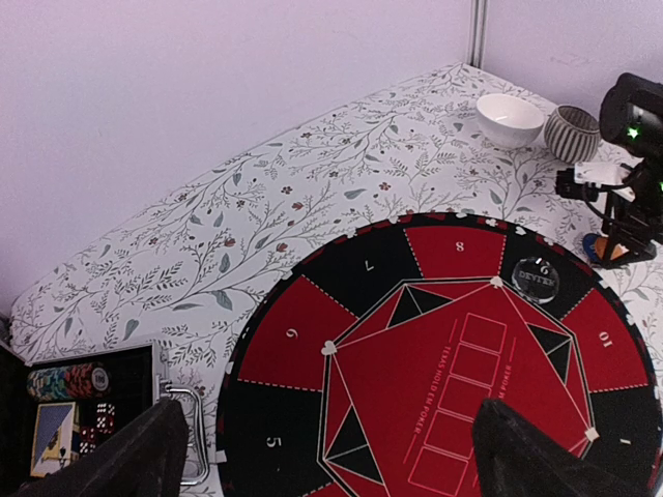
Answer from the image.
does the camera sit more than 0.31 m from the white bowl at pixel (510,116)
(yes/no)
yes
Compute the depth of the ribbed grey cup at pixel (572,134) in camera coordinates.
~0.443 m
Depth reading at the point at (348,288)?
~0.391 m
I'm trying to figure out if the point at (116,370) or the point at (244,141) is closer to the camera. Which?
the point at (116,370)
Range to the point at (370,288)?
~0.388 m
